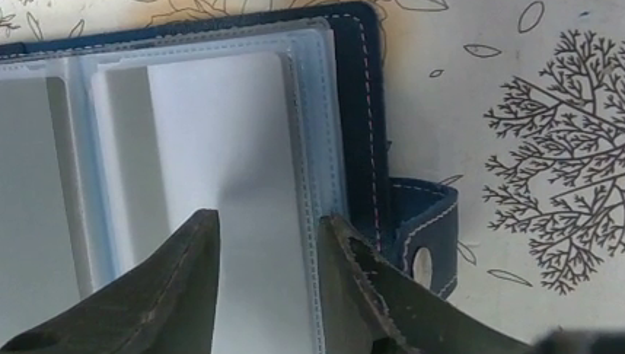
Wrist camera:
Depth reading at point (252, 98)? [centimetres] A rough figure will do. Answer in JSON.
Answer:
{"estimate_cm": 15}
Depth reading at point (9, 303)? [centimetres] A rough figure will do. Answer in JSON.
Answer:
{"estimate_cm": 19}
Depth reading at point (465, 41)? [centimetres] A rough figure will do. Answer in JSON.
Answer:
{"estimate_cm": 14}
Depth reading at point (316, 190)? [centimetres] A rough figure will do. Answer in JSON.
Answer:
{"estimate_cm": 15}
Depth reading at point (596, 241)? [centimetres] A rough figure will do. Answer in JSON.
Answer:
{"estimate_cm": 15}
Depth reading at point (382, 261)? [centimetres] A rough figure will do. Answer in JSON.
Answer:
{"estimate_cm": 11}
Guess how far point (24, 308) is from the lens. [centimetres] A rough figure will do. Answer in JSON.
Answer:
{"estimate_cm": 19}
Can you estimate how far point (382, 261) is from point (9, 303)? [centimetres] A rough figure will do. Answer in JSON.
Answer:
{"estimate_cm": 14}
